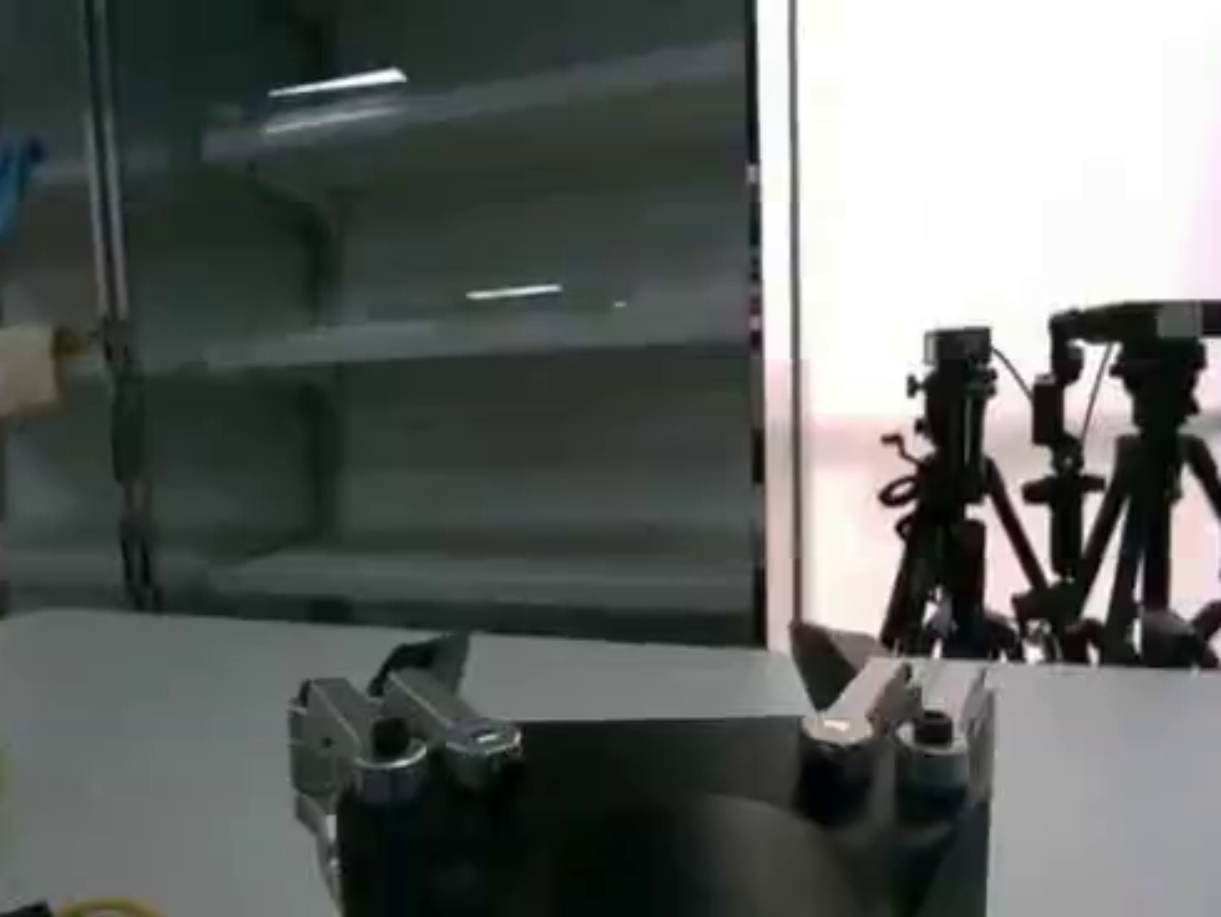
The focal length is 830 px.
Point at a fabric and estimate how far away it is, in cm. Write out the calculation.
Location: (16, 389)
Edges: (10, 328), (17, 415)
Apparent size = √((17 - 10)² + (415 - 328)²) = 87 px
Real size ≈ 15.4 cm
Distance from the camera = focal length × real size / apparent size = 830 × 15.4 / 87 = 146.9 cm
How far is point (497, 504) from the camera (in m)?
1.57
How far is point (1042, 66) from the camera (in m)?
1.42
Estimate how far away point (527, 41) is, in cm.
152.5
